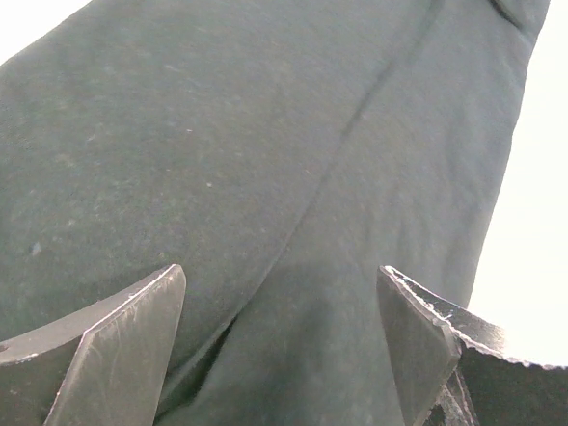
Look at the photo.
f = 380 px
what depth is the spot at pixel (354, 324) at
0.180 m
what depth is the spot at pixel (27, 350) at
0.073 m
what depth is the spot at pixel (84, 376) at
0.080 m
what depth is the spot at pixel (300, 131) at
0.197 m
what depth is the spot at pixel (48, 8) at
0.160 m
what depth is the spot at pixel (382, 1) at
0.255 m
